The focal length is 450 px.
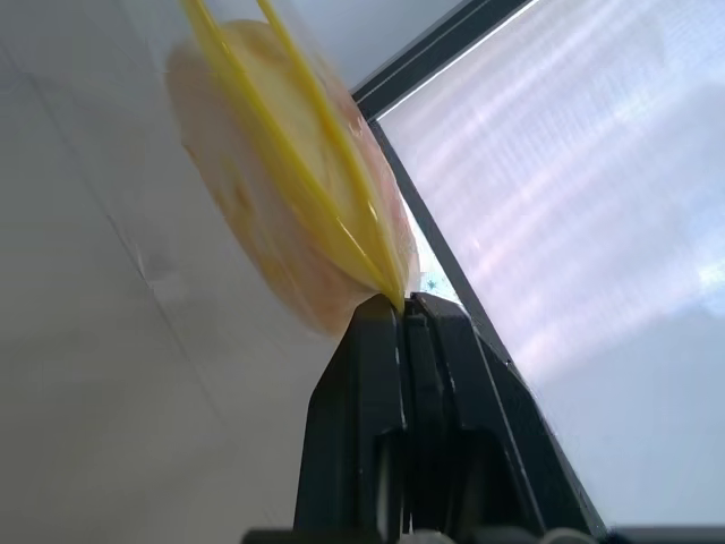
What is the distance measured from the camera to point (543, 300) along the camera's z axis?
0.76 metres

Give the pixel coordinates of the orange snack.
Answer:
(266, 198)

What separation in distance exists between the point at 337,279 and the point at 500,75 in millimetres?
845

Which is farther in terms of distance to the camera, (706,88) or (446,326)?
(706,88)

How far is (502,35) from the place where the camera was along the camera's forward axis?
80.5 centimetres

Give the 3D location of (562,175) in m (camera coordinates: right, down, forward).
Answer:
(0.354, -0.172, 0.767)

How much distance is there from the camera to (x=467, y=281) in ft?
2.62

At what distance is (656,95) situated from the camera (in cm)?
71.6

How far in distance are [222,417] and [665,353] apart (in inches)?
26.81

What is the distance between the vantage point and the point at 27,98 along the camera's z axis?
0.962ft

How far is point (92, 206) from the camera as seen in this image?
29.4 centimetres

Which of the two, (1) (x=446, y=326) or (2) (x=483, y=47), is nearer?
(1) (x=446, y=326)

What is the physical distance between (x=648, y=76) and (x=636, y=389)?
19.97 inches

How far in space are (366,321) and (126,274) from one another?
0.26 m

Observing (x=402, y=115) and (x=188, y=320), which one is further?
(x=402, y=115)

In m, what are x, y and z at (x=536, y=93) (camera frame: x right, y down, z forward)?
(0.318, -0.323, 0.789)

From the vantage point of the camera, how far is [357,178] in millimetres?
87

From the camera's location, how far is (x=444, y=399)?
0.213 ft
